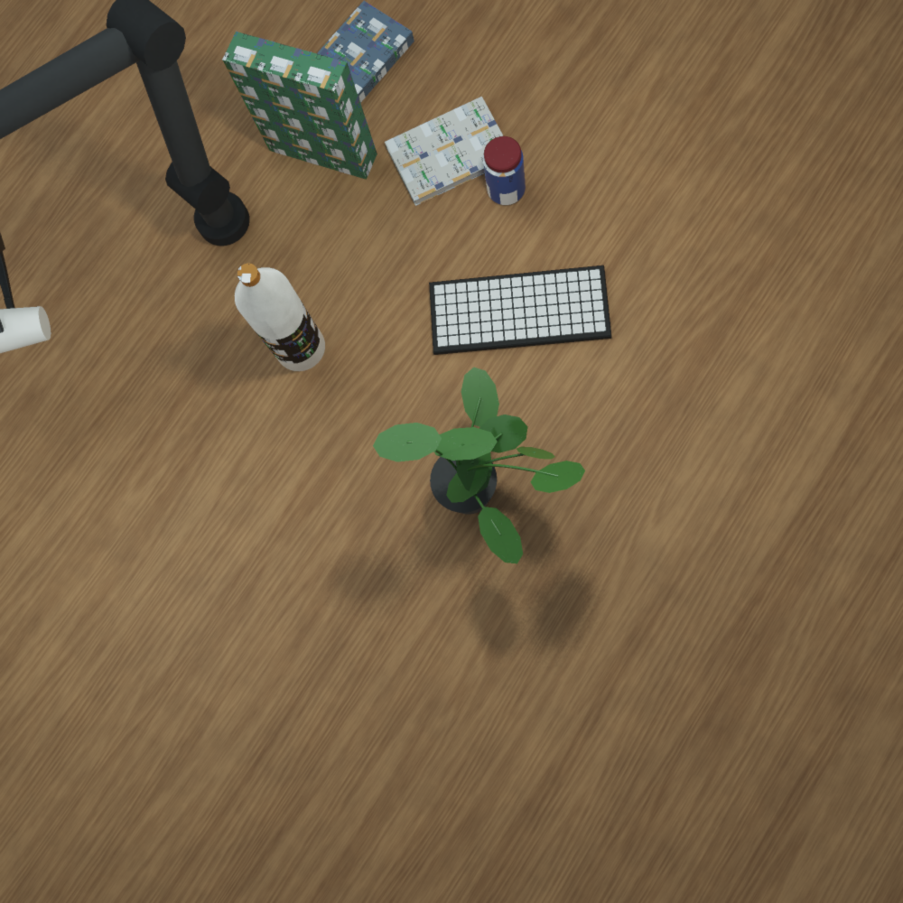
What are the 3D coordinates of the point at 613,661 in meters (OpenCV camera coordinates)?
(0.252, 0.326, 1.606)

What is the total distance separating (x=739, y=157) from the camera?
70.67 inches

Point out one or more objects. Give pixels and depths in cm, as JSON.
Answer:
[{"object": "keyboard", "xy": [519, 310], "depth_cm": 174.9}]

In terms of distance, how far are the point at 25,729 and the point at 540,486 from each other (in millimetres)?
953

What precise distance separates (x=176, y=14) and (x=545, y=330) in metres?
0.974

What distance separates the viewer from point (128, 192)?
1.905 meters

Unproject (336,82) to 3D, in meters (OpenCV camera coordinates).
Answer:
(-0.178, -0.571, 1.600)

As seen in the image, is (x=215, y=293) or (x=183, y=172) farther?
(x=215, y=293)

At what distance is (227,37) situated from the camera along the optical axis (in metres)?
1.967

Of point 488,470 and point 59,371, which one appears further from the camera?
point 59,371

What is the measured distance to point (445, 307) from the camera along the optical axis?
1768 mm

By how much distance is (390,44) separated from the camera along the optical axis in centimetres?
189.2

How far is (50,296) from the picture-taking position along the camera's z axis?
186.9 cm

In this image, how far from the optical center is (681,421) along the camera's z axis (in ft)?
5.542

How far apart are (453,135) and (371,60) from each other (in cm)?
21.7

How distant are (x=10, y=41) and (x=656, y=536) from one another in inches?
61.30

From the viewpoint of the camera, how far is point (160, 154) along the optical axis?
6.294 feet

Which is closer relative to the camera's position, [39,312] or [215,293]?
[39,312]
